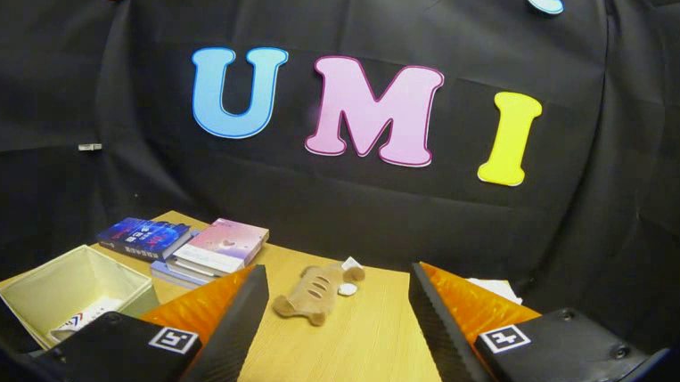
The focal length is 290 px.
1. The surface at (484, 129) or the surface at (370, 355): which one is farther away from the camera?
surface at (484, 129)
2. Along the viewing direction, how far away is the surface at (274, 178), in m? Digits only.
0.859
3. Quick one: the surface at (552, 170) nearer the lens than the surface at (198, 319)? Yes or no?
no
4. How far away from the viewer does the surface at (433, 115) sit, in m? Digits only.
0.733
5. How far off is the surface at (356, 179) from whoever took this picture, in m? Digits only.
0.817
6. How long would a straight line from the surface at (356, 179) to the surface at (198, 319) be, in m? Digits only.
0.738
